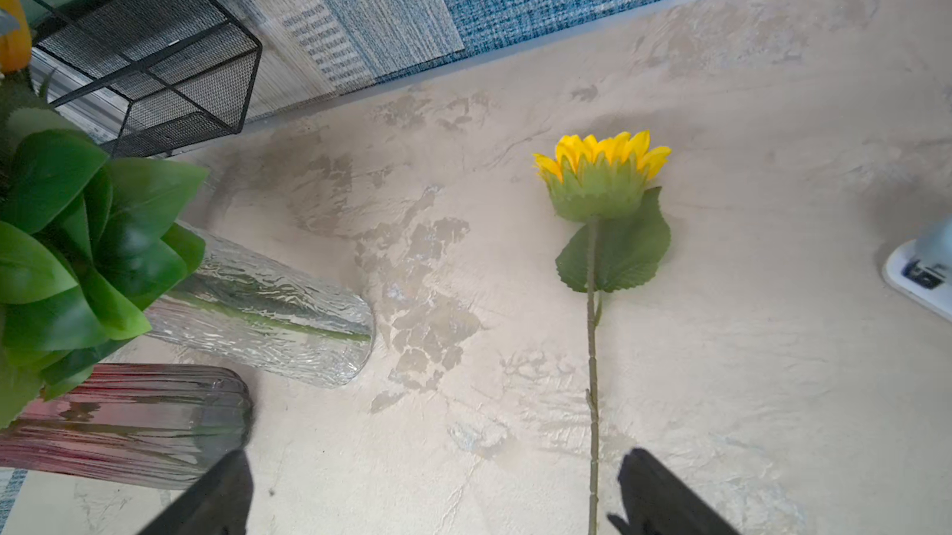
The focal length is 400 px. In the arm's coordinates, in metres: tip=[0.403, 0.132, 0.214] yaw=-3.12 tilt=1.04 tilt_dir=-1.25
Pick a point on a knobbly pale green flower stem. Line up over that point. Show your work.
Knobbly pale green flower stem: pixel (593, 222)
Going straight down, the gripper lands at: (580, 484)
Error right in the image ≈ 0.039 m
Error up in the image ≈ 0.159 m
Image right, in the arm's axes = (cos(yaw), sin(yaw)) = (cos(-3.12), sin(-3.12)) = (-1.000, -0.022)
Image up, in the arm's axes = (-sin(yaw), cos(yaw)) = (0.022, -1.000)
Move = error right × image right + error up × image up = 0.039 × (-1.000, -0.022) + 0.159 × (0.022, -1.000) = (-0.036, -0.160) m
Goal = tip + move = (0.403, 0.132) + (-0.036, -0.160) = (0.367, -0.028) m
Distance to move = √((-0.036)² + (-0.160)²) = 0.164 m
Lined up before moving (within 0.02 m)? 0.164 ≥ 0.02, so no
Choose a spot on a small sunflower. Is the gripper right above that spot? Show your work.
Small sunflower: pixel (597, 175)
Going straight down, the gripper lands at: (580, 484)
Error right in the image ≈ 0.049 m
Error up in the image ≈ 0.168 m
Image right, in the arm's axes = (cos(yaw), sin(yaw)) = (cos(-3.12), sin(-3.12)) = (-1.000, -0.022)
Image up, in the arm's axes = (-sin(yaw), cos(yaw)) = (0.022, -1.000)
Move = error right × image right + error up × image up = 0.049 × (-1.000, -0.022) + 0.168 × (0.022, -1.000) = (-0.045, -0.169) m
Goal = tip + move = (0.403, 0.132) + (-0.045, -0.169) = (0.358, -0.037) m
Distance to move = √((-0.045)² + (-0.169)²) = 0.175 m
Lined up (within 0.02 m)? 0.175 ≥ 0.02, so no
